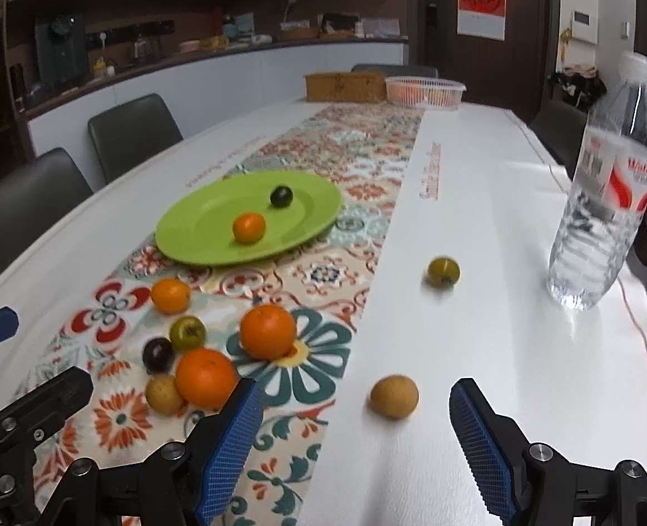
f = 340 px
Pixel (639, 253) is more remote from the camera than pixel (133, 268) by 103.0 cm.
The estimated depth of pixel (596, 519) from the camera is 4.2 cm.
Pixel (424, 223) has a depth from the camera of 36.8 cm.
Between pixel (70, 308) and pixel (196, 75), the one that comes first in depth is pixel (70, 308).
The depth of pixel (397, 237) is 34.8 cm.
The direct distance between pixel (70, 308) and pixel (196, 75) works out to 148.6 cm.
